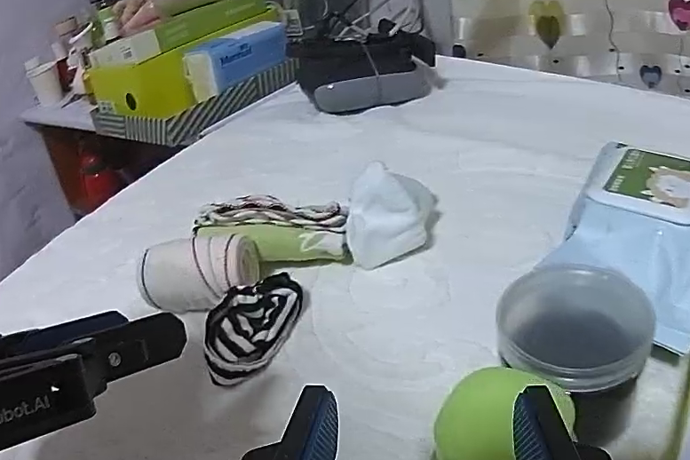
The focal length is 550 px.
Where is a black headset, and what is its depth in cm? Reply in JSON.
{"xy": [367, 78], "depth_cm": 56.1}
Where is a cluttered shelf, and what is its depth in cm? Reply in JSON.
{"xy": [185, 60], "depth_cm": 63.6}
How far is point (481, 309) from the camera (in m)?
0.32
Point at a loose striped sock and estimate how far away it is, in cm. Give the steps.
Pixel: (251, 331)
Endpoints: (221, 300), (277, 353)
Size in pixels = √((277 - 221)² + (353 - 300)²) = 77 px
True size ≈ 4.3 cm
Distance = focal length × true size / size in pixels = 550 × 4.3 / 77 = 30.7 cm
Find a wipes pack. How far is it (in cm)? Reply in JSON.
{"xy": [655, 220], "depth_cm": 26.1}
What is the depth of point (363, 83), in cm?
56.1
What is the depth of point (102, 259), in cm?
40.1
